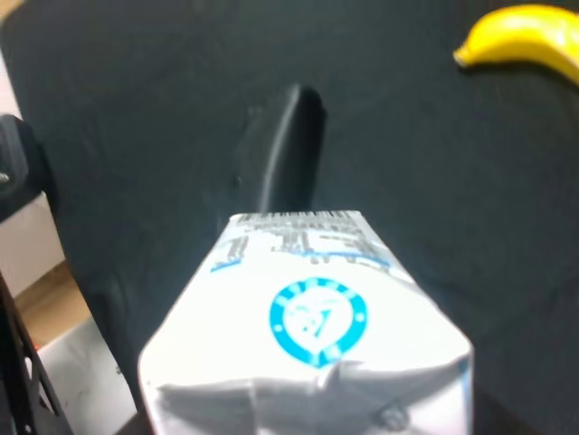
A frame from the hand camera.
Q1. If you measured from the camera, would the surface at (342, 73) or the surface at (543, 222) be closer?
A1. the surface at (543, 222)

Q2. If you measured from the camera, would the surface at (225, 111) or the surface at (55, 72) be closer?
A2. the surface at (225, 111)

Q3. Tell me the distance between the camera and the surface at (453, 251). Round it.
A3. 40 centimetres

Q4. What's the distance to the surface at (512, 404) from the camera position? Round it.
A4. 36 centimetres

Q5. How far into the scene is the surface at (519, 228), counting from the camera? Round it.
A5. 39 centimetres

Q6. Distance between the surface at (519, 228) and the surface at (225, 111) please
Round it.
A6. 27 centimetres

